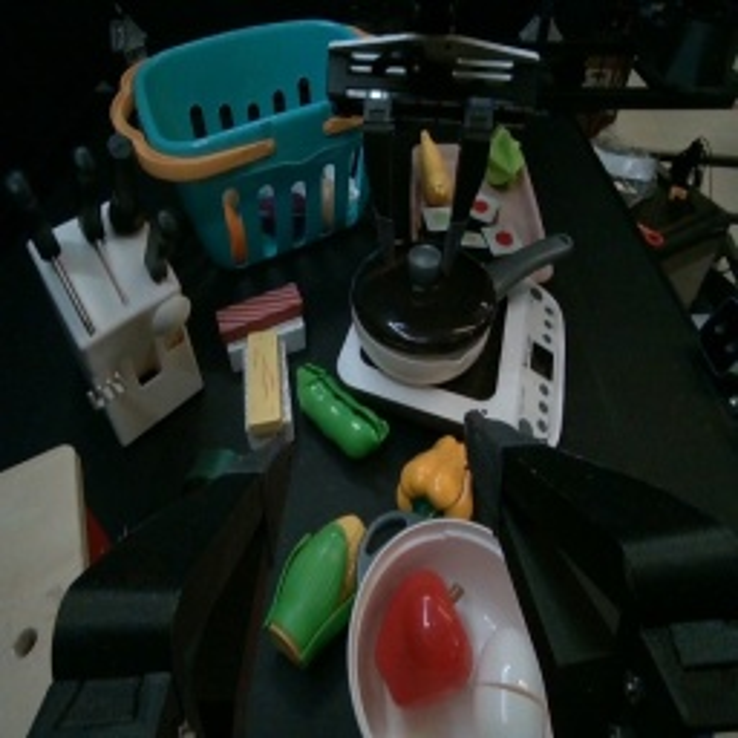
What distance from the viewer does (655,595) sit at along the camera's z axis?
0.071 m

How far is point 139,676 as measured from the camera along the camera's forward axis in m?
0.068

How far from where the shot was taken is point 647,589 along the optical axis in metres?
0.071

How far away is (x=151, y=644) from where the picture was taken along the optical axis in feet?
0.224

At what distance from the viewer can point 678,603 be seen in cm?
7.1

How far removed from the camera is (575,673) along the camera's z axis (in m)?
0.100
